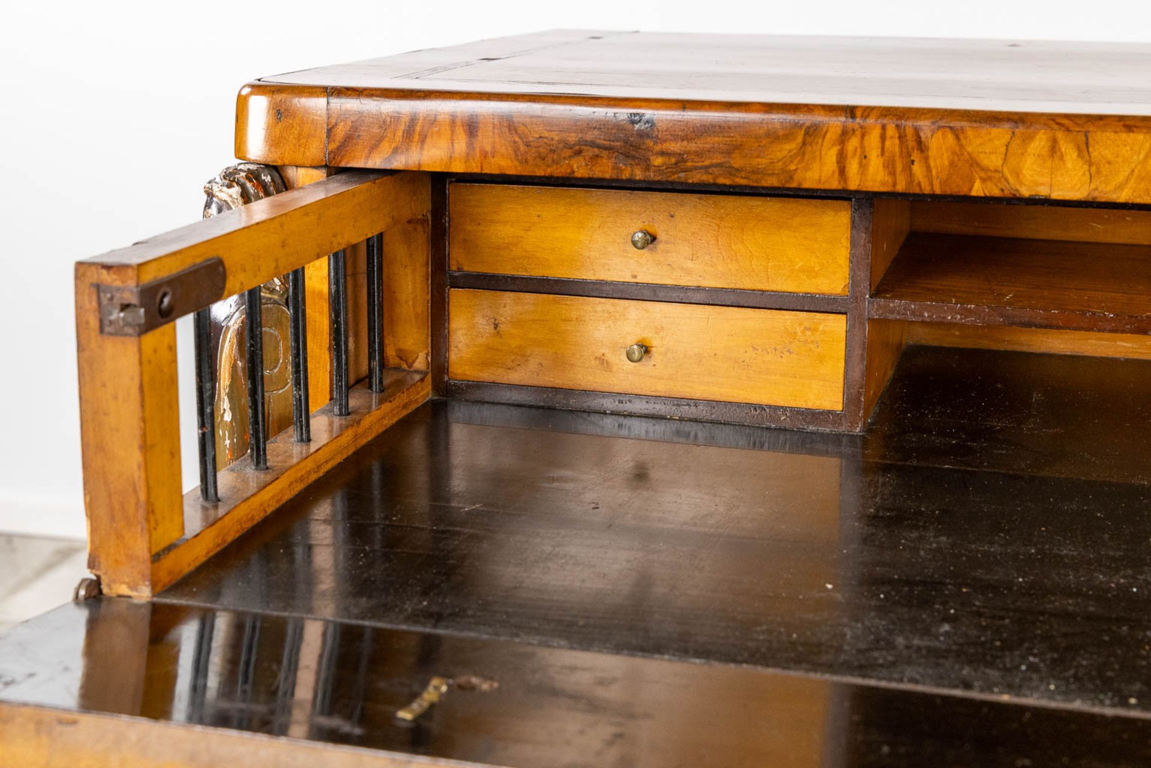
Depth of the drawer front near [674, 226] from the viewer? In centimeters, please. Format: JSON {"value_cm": 106}
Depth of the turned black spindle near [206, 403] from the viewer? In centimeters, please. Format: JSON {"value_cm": 87}
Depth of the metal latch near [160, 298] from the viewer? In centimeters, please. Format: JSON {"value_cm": 83}
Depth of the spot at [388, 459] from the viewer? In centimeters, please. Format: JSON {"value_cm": 103}
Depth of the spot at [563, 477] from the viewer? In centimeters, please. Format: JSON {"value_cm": 100}
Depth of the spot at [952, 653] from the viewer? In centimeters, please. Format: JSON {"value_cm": 81}
